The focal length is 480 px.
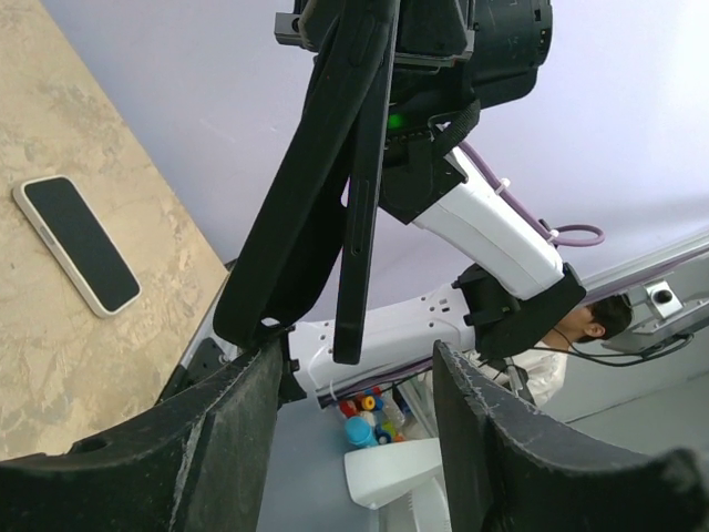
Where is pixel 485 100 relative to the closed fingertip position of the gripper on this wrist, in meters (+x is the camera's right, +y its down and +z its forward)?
(0.084, -0.132, 0.154)

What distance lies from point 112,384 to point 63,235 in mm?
154

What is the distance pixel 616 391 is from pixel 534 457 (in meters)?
3.489

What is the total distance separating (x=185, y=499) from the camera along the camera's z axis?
2.85 inches

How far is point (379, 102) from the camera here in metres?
0.113

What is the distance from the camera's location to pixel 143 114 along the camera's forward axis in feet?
2.317

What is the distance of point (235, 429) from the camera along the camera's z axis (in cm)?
9.7

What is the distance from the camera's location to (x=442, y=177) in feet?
1.081

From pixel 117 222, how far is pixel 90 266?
0.103 m

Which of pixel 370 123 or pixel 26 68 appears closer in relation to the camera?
pixel 370 123

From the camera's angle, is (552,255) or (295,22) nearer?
(295,22)

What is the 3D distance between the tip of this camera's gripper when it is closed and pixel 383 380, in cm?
74.7

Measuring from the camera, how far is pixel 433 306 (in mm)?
510

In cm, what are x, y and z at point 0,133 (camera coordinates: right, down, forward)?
(-34.4, -12.9, 48.0)

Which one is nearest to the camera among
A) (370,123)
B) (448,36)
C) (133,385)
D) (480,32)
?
(370,123)

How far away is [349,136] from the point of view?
11.6 cm

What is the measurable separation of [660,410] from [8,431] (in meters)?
3.434

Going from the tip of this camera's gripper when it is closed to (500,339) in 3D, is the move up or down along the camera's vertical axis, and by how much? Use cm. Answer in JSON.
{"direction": "down", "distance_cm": 5.1}

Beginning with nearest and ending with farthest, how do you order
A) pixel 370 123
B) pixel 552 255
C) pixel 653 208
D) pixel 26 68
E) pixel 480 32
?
pixel 370 123 → pixel 480 32 → pixel 552 255 → pixel 26 68 → pixel 653 208

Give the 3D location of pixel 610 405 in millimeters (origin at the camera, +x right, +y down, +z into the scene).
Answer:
(1707, 925, 3047)

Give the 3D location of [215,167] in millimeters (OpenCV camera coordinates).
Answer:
(-211, -150, 741)

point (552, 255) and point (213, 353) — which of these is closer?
point (552, 255)

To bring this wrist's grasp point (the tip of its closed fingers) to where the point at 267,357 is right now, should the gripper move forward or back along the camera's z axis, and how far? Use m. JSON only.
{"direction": "back", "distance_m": 0.020}

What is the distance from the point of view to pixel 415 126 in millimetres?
294

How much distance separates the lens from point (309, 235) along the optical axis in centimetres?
12.4

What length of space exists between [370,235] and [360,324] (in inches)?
0.90

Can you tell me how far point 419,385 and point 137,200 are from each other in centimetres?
109.3
